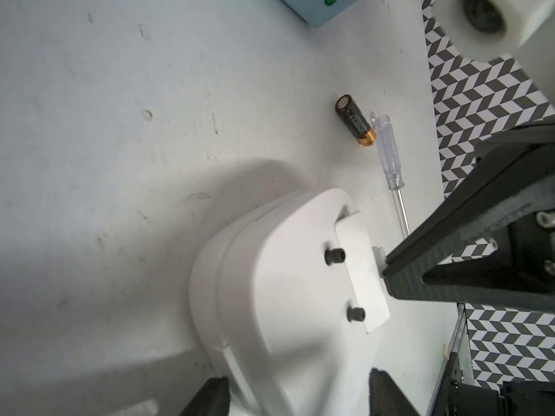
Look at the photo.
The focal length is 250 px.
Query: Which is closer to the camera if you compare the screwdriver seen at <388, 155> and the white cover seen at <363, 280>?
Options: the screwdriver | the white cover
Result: the white cover
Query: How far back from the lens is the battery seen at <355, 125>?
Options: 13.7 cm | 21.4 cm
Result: 21.4 cm
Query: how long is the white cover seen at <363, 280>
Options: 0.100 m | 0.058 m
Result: 0.058 m
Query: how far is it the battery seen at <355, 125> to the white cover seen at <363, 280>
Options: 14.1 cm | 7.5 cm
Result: 14.1 cm
